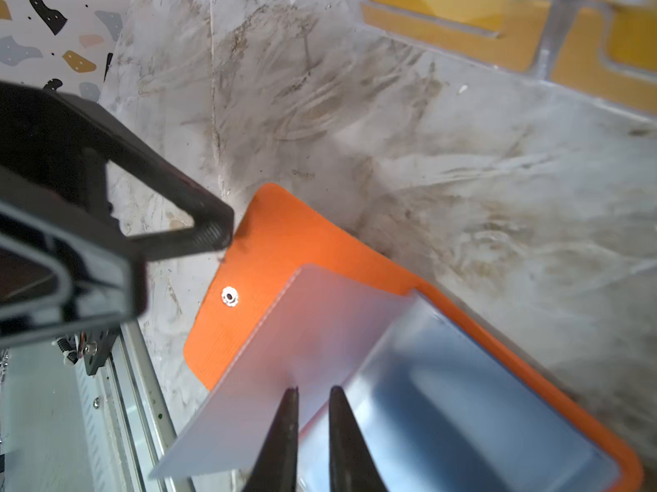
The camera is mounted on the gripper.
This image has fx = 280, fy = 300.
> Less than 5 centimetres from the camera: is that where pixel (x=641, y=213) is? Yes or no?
No
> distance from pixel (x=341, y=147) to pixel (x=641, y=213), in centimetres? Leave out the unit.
11.3
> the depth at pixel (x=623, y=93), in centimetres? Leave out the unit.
8.8
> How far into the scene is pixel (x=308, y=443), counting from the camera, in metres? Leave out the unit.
0.129
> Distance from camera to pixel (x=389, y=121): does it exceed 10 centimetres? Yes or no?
Yes
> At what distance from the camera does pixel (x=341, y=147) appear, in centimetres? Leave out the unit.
15.0
